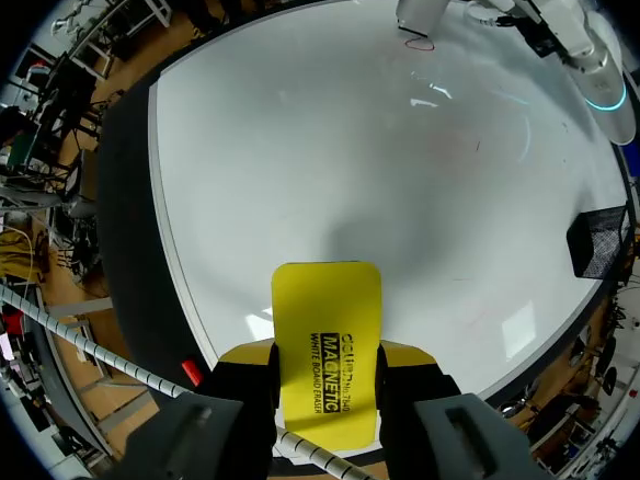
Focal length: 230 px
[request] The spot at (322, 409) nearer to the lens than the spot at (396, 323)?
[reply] Yes
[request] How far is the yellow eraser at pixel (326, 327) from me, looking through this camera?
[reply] Approximately 10cm
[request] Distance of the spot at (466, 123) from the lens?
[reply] Approximately 19cm
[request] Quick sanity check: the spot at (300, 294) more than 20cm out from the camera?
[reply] No
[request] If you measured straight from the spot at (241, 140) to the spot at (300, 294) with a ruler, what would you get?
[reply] Approximately 18cm
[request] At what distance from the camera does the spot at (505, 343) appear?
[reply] Approximately 17cm
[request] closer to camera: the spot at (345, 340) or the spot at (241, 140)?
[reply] The spot at (345, 340)
